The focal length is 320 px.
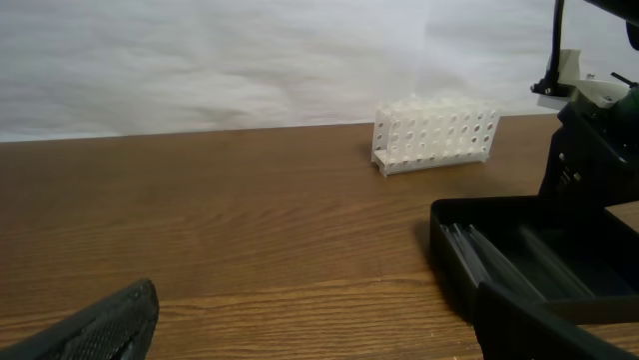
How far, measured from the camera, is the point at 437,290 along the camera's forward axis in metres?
0.303

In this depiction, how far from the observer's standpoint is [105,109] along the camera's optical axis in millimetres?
571

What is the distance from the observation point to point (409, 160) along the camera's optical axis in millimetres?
479

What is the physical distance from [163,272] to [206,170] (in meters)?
0.202

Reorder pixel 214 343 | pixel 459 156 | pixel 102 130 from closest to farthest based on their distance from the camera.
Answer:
pixel 214 343
pixel 459 156
pixel 102 130

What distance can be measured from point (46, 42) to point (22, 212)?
0.282 meters

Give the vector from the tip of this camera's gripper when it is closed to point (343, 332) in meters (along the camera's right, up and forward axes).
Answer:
(0.026, -0.090, 0.171)

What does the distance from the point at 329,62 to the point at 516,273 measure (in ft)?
1.416

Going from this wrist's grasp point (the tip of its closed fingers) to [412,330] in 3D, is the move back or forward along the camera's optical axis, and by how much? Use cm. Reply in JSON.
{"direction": "forward", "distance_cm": 17.2}

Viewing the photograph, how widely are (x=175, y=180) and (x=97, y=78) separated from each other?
0.814ft

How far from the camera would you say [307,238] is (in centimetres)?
36.6

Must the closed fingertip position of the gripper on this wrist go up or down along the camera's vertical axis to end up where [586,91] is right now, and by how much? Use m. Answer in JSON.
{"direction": "up", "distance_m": 0.111}

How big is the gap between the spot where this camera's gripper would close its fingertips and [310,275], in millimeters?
231

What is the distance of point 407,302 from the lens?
29.2cm

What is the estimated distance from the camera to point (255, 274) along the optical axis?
1.055 ft

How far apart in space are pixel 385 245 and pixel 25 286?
0.361m

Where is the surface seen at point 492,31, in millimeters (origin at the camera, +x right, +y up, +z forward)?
(326, 270, 580)

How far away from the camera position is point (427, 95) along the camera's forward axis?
2.056ft

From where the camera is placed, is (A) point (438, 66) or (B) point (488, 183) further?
(A) point (438, 66)

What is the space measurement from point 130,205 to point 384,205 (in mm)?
331

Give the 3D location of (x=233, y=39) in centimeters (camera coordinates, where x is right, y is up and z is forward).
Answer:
(-13.2, 23.6, 53.9)

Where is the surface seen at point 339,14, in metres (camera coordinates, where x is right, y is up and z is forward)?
(0.046, 0.276, 0.535)

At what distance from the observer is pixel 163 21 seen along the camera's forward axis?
511 millimetres

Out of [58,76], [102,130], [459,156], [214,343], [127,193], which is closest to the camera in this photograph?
[214,343]

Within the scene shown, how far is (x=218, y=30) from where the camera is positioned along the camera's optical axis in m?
0.528

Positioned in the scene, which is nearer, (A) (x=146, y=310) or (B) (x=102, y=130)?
(A) (x=146, y=310)
